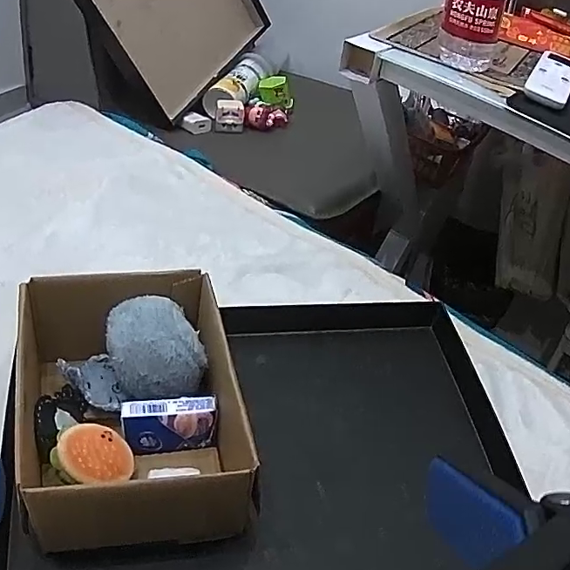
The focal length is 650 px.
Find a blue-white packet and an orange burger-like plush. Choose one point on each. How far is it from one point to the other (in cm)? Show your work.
Blue-white packet: pixel (170, 422), depth ≈ 48.0 cm
Orange burger-like plush: pixel (96, 452), depth ≈ 45.7 cm
Offset across the image ≈ 5.6 cm
Depth offset = 48.0 - 45.7 = 2.3 cm
Distance = √(offset across the image² + depth offset²) = √(5.6² + 2.3²) = 6.1 cm
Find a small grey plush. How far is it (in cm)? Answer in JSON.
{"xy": [96, 378], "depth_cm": 52.7}
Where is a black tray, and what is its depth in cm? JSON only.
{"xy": [357, 411], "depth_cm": 55.8}
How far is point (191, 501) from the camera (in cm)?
40.2
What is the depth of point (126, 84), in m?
0.949
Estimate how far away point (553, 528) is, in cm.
7.9
